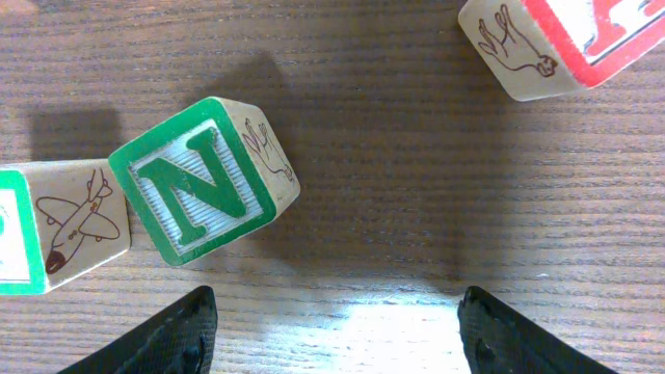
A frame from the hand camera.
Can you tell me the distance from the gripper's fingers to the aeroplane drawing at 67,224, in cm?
roughly 7.1cm

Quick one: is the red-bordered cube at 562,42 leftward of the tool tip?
nope

